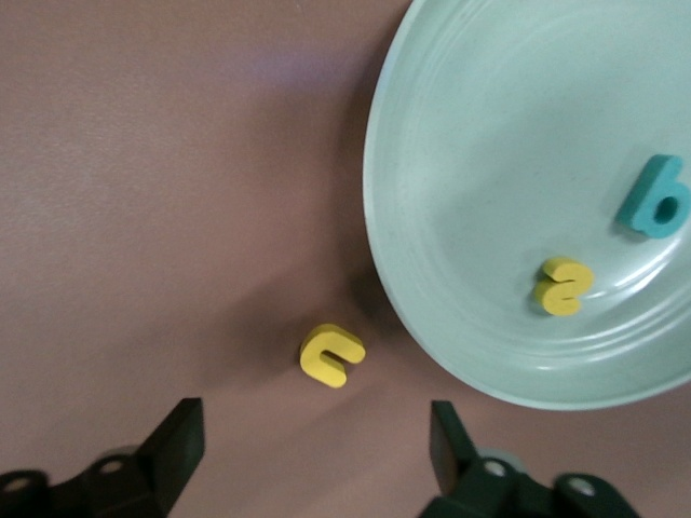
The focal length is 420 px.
Horizontally, the green plate at [432, 270] is offset from the gripper to the right.
For the jaws to point directly at the green plate at [432, 270], the camera frame direction is up.
